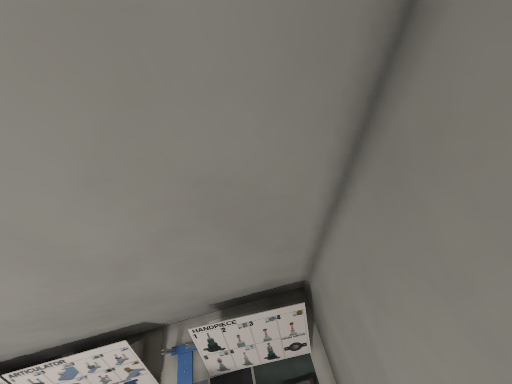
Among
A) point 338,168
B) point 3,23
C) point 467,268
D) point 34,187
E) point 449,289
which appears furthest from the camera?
point 338,168

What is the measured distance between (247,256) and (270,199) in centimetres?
23.8

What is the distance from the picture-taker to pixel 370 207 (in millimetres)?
288

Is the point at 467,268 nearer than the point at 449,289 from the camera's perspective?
Yes

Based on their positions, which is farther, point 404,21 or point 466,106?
point 404,21

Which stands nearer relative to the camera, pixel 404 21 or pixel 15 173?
pixel 404 21

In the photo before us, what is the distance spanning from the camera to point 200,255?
448 millimetres

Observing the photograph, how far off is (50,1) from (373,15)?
222 millimetres

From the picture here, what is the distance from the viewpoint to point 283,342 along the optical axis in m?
0.797

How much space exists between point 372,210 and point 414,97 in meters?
0.153

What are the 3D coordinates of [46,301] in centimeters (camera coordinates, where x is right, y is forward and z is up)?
(-46.1, 45.1, -24.1)

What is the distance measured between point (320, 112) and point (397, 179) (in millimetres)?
112

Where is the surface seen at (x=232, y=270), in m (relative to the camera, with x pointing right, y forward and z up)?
(-0.066, 0.576, -0.221)

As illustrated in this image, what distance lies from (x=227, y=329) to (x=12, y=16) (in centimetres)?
85.7

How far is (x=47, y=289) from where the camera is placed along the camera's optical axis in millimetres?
407

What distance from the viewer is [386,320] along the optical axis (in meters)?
0.322

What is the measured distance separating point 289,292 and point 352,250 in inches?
28.20

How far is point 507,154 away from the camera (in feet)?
0.422

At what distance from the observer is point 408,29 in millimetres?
171

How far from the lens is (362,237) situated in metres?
0.331

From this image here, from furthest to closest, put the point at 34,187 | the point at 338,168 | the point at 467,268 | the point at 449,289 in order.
the point at 338,168 > the point at 34,187 > the point at 449,289 > the point at 467,268

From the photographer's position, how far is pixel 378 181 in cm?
25.7

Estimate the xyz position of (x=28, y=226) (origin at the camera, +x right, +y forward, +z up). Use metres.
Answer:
(-0.289, 0.260, -0.044)
